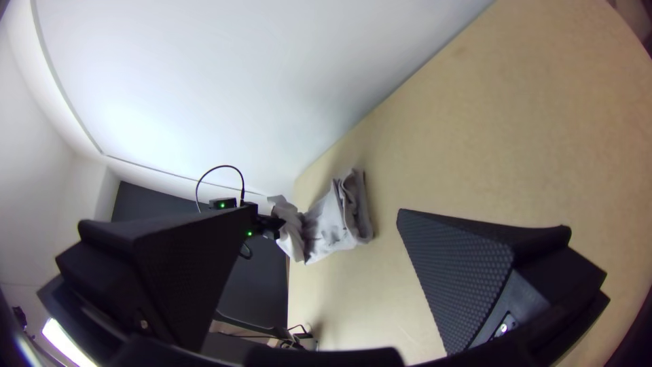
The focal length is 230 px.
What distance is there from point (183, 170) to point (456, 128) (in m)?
1.218

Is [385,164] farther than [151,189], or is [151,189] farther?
[151,189]

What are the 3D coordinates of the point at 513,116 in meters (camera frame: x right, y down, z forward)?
(0.270, -0.055, 0.251)

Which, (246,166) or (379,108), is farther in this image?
(246,166)

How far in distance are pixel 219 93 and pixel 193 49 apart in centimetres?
16.2

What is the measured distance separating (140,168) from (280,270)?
136.1cm

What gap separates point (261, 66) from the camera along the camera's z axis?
0.506m

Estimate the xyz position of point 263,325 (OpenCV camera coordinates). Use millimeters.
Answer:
(-509, 1422, 1521)

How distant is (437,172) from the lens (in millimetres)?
375

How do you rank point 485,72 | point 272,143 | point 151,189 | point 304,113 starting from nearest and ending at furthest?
point 485,72
point 304,113
point 272,143
point 151,189

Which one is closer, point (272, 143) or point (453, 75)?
point (453, 75)

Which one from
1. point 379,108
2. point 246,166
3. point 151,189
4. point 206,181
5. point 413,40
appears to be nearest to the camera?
point 413,40

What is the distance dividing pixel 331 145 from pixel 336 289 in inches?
18.62

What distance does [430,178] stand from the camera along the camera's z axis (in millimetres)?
386

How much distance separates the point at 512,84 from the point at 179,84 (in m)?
0.741

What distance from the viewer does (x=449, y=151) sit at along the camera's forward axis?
359 millimetres

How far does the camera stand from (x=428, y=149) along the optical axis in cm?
40.6

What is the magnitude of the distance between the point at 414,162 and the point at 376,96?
9.32 inches

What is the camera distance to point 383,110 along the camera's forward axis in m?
0.568

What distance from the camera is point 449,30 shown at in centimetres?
39.1

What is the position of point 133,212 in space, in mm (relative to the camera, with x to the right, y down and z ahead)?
(-1597, 479, 1417)

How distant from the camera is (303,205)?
93.6 centimetres

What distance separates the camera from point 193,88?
551 millimetres
